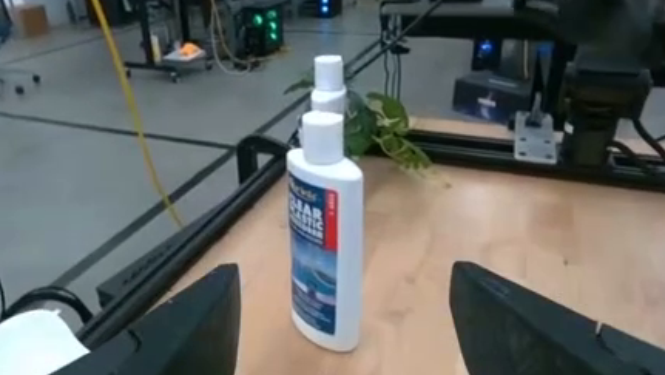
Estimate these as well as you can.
Find the depth of the point at (218, 20).
=> 188.3 inches
Is the point at (196, 372) or is the point at (588, 275) the farther one from the camera?
=> The point at (588, 275)
Camera distance of the point at (571, 346)?
=> 2.8 inches
How far is the point at (167, 317) from me, looking through this camera?
=> 3.0 inches
Quick one: depth of the point at (276, 125)?
=> 131.2 inches
What's the depth to the point at (624, 161)?
=> 25.5 inches
